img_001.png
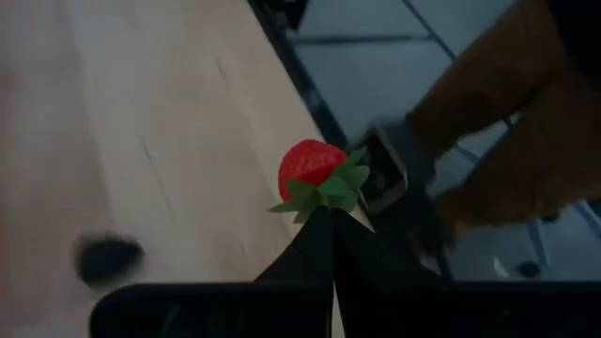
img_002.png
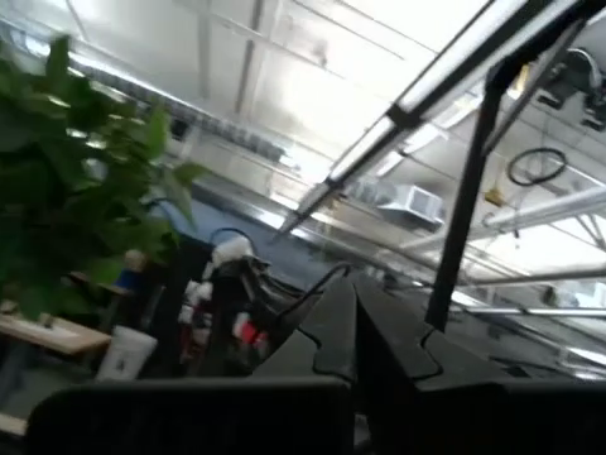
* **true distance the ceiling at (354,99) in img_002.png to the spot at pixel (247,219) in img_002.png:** 205 centimetres.
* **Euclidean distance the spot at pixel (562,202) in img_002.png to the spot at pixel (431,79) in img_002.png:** 221 centimetres.
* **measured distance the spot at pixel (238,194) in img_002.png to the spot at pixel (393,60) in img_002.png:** 237 centimetres.
